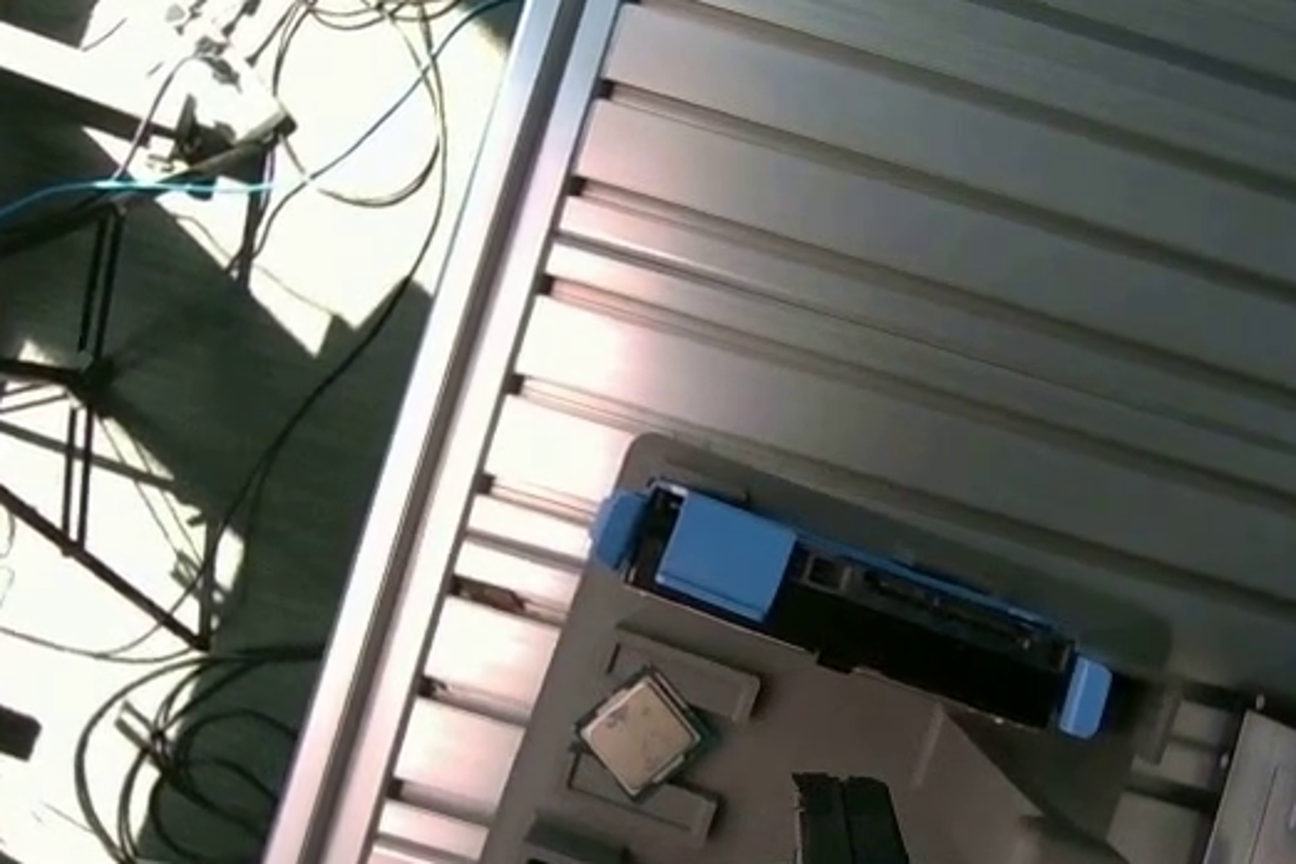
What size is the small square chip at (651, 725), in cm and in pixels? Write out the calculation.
Physical span ≈ 3.6 cm
Edges: (605, 766), (682, 699)
Span in pixels = √((682 − 605)² + (766 − 699)²) = 102 px
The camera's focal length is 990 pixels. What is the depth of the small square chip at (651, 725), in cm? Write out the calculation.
Depth = focal length × physical span / span in pixels = 990 × 3.6 / 102 = 34.9 cm
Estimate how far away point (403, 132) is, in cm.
121.1
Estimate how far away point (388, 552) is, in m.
0.370
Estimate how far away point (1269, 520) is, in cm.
37.9
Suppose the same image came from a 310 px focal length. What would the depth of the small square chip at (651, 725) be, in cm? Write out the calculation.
Depth = focal length × physical span / span in pixels = 310 × 3.6 / 102 = 10.9 cm
